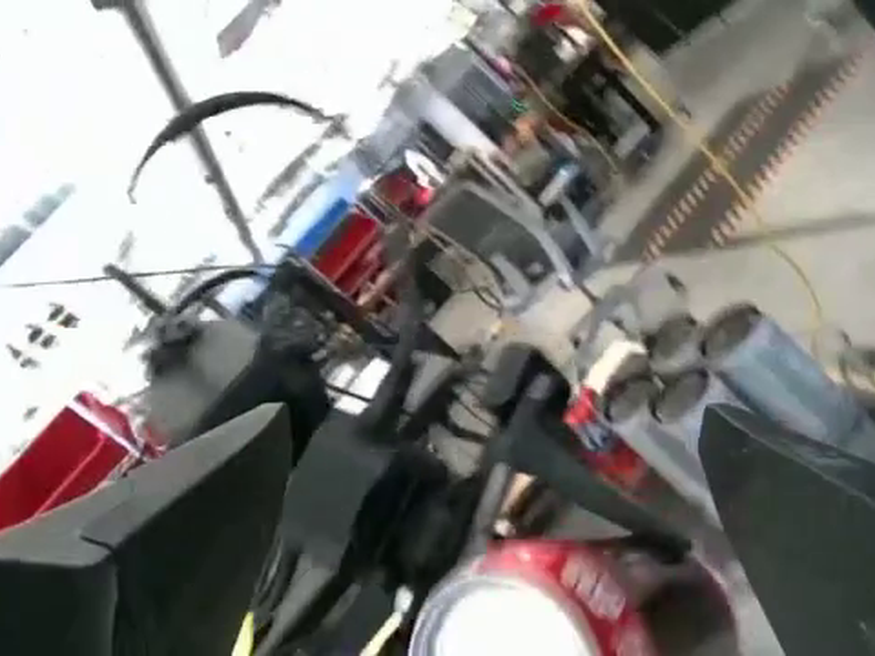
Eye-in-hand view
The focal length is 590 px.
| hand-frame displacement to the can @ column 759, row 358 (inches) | 8.8 to the right, then 4.4 down, then 11.8 forward |
